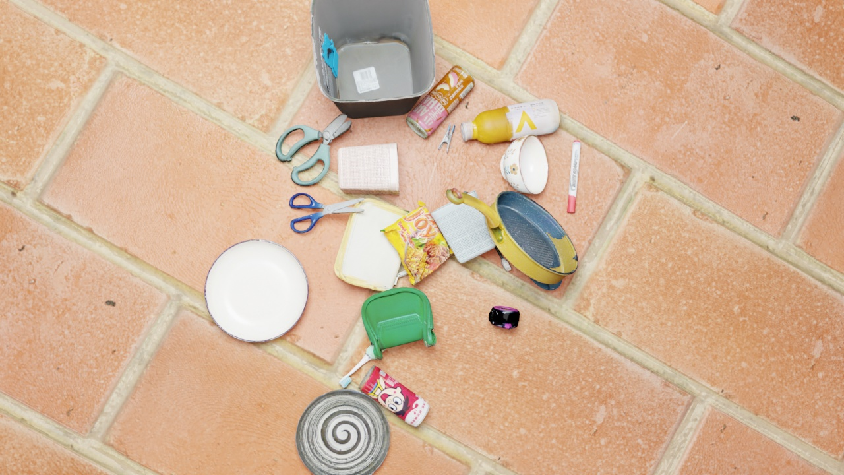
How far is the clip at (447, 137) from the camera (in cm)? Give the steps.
Edge pixels: (452, 124), (440, 150)
True span across the line of sight ≈ 5.7 cm
Span in the image = √((452 - 440)² + (150 - 124)²) = 29 px
Focal length ≈ 610 px
Distance from the camera = focal length · true span / span in the image = 610 · 5.7 / 29 = 119.9 cm
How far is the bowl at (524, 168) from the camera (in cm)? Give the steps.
Edge pixels: (530, 135), (530, 194)
True span across the line of sight ≈ 11.4 cm
Span in the image = 194 - 135 = 59 px
Distance from the camera = focal length · true span / span in the image = 610 · 11.4 / 59 = 117.9 cm
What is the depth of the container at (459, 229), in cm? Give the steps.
Edge pixels: (450, 202), (478, 256)
True span across the line of sight ≈ 11.6 cm
Span in the image = √((478 - 450)² + (256 - 202)²) = 61 px
Distance from the camera = focal length · true span / span in the image = 610 · 11.6 / 61 = 116.0 cm
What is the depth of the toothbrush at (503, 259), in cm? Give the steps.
Edge pixels: (471, 192), (510, 272)
True span across the line of sight ≈ 17.4 cm
Span in the image = √((510 - 471)² + (272 - 192)²) = 89 px
Distance from the camera = focal length · true span / span in the image = 610 · 17.4 / 89 = 119.3 cm
